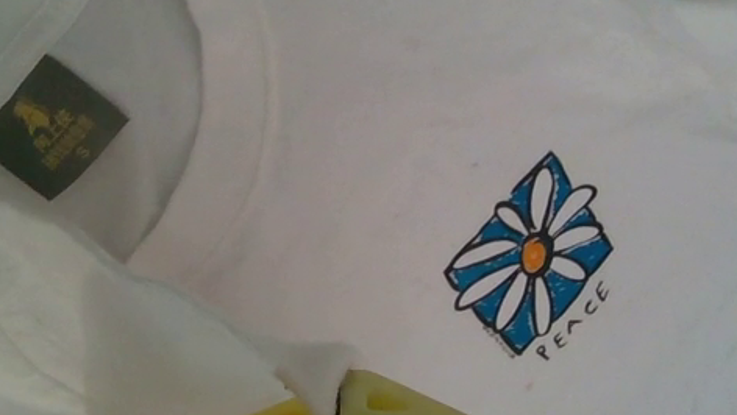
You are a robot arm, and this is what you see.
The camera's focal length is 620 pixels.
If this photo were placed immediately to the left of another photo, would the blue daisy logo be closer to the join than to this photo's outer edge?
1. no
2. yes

2

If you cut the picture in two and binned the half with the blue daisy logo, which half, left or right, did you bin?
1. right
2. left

1

